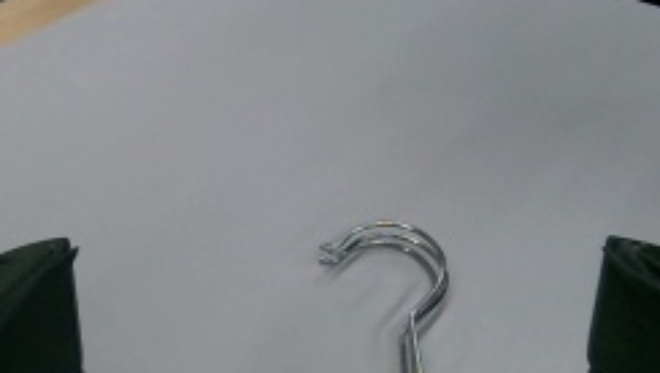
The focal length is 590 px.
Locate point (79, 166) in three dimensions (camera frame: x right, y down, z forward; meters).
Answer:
(-0.134, -0.011, 0.305)

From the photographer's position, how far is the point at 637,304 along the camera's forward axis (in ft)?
0.279

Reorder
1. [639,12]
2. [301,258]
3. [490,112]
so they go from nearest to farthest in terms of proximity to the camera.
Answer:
1. [301,258]
2. [490,112]
3. [639,12]

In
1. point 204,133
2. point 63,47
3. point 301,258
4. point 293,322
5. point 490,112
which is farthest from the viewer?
point 63,47

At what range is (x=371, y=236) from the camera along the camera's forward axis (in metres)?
0.281

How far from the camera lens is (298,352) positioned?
0.234m

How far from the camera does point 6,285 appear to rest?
0.234 feet

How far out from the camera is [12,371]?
6.8 centimetres

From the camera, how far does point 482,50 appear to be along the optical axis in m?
0.402

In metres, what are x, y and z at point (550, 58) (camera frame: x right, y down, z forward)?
(0.140, -0.082, 0.399)

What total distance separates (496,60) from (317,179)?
0.528ft

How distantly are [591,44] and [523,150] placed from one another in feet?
0.415

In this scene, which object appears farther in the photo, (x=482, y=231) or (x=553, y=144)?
(x=553, y=144)

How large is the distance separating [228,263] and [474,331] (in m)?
0.111

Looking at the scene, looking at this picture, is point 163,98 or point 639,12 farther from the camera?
point 639,12

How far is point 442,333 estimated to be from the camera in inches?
9.65

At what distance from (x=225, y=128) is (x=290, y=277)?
0.111 metres

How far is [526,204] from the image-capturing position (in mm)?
303

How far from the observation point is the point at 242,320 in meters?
0.243

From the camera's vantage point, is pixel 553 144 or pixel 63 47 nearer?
pixel 553 144

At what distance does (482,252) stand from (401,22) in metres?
0.205

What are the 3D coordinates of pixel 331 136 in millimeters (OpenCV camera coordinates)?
(0, -27, 333)

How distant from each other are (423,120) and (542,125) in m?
0.067
